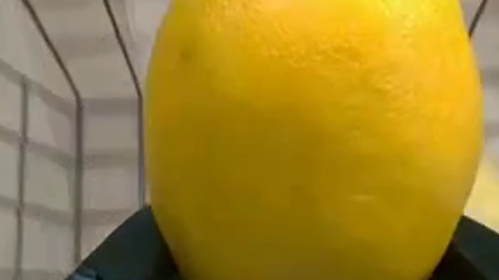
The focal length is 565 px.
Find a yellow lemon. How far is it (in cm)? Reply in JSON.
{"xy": [315, 106], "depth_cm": 6.8}
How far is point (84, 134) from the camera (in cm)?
25.6
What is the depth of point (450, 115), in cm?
7.1
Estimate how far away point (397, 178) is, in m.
0.070
